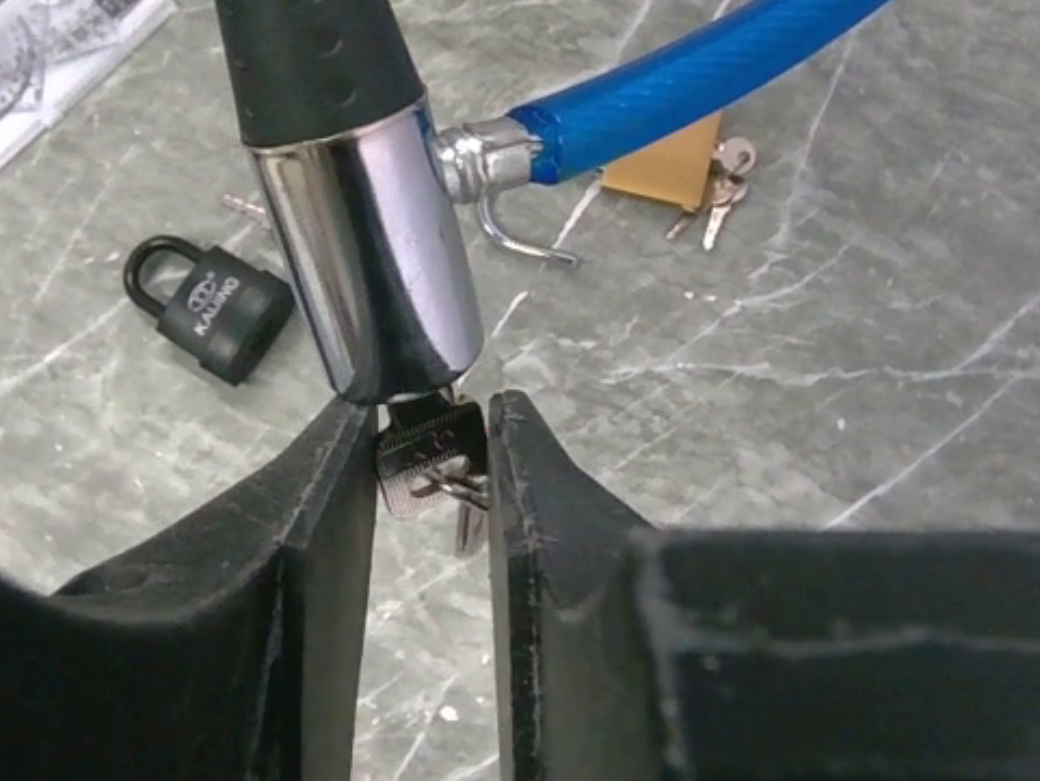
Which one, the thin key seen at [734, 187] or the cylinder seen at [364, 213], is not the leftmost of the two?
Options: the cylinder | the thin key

the thin key

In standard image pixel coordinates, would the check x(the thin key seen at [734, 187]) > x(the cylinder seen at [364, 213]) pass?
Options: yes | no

yes

